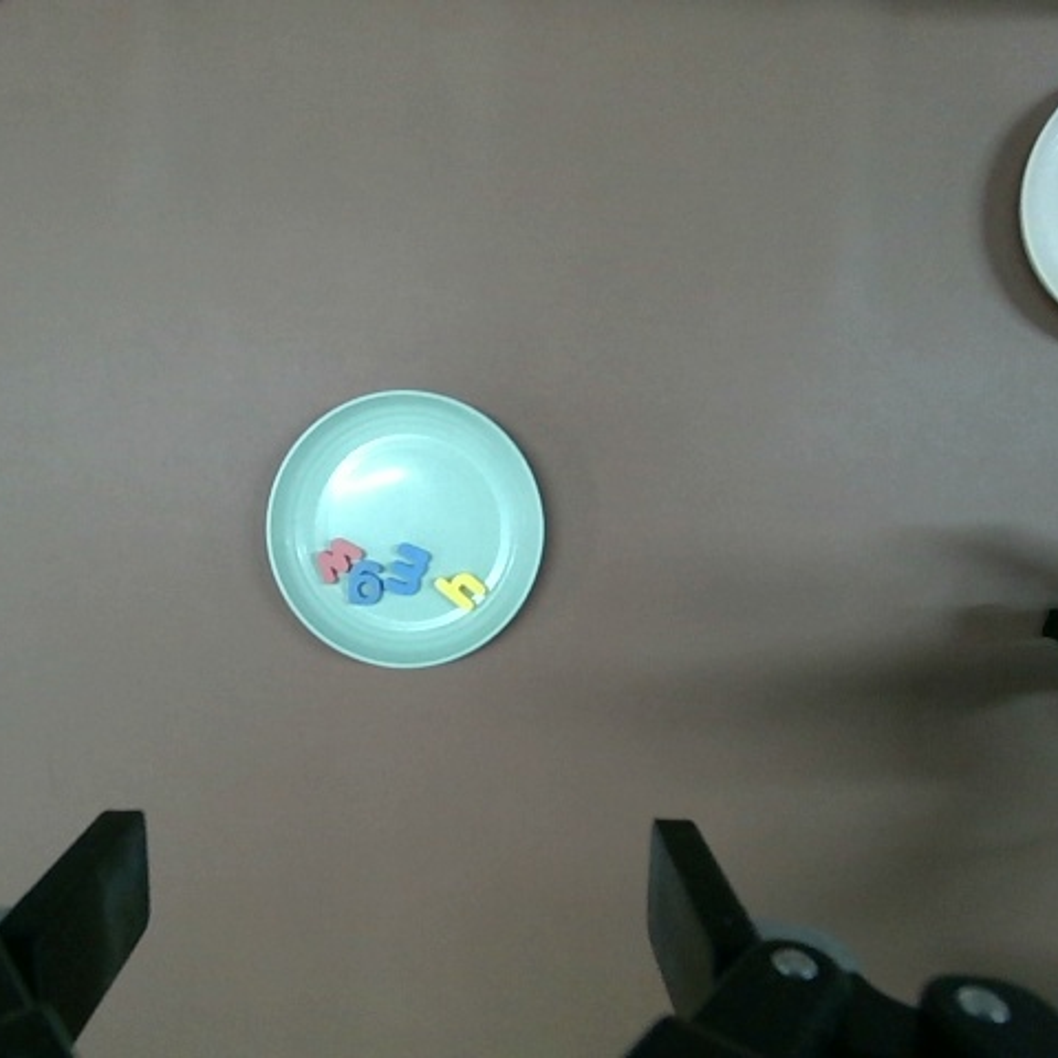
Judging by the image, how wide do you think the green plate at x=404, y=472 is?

It measures about 0.201 meters.

